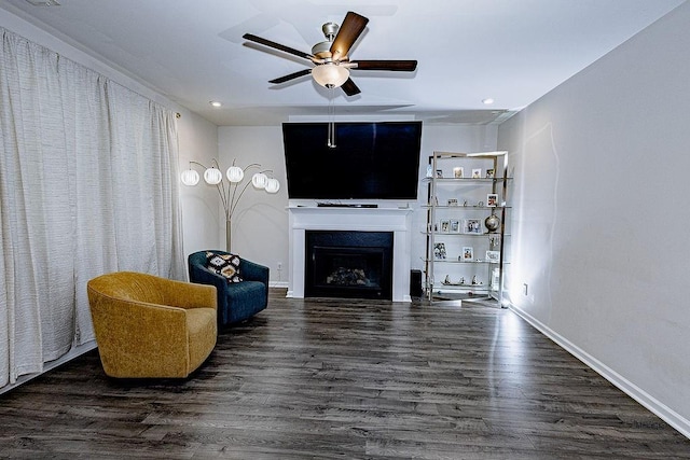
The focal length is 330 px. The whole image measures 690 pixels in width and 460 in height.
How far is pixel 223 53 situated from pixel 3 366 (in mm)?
2975

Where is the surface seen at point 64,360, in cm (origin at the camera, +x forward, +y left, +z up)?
(290, 249, -116)

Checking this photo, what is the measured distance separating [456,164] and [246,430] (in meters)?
4.84

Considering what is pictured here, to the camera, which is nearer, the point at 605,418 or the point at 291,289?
the point at 605,418

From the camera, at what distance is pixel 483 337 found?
362 centimetres

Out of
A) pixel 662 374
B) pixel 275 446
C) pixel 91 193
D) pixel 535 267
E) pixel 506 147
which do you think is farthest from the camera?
pixel 506 147

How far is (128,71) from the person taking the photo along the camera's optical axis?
3484 mm

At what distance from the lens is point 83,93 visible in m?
3.04

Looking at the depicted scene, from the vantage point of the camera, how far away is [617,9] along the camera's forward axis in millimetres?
2236

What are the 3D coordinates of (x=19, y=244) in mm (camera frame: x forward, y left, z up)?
(2441, 2425, -105)

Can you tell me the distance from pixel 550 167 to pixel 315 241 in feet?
10.8

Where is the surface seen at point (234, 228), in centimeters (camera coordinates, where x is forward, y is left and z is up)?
(578, 195, 2)

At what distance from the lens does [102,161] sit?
128 inches

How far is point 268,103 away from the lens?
14.5 feet

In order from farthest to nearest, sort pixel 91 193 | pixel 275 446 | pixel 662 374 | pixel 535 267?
pixel 535 267
pixel 91 193
pixel 662 374
pixel 275 446

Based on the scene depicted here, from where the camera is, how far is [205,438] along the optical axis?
1.97 m

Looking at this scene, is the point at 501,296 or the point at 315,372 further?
the point at 501,296

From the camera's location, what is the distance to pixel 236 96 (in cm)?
414

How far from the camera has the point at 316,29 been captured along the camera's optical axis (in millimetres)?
2584

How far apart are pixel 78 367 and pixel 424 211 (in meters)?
4.74

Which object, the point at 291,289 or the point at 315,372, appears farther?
the point at 291,289

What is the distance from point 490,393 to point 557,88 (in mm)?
3307

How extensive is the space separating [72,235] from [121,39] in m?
1.74
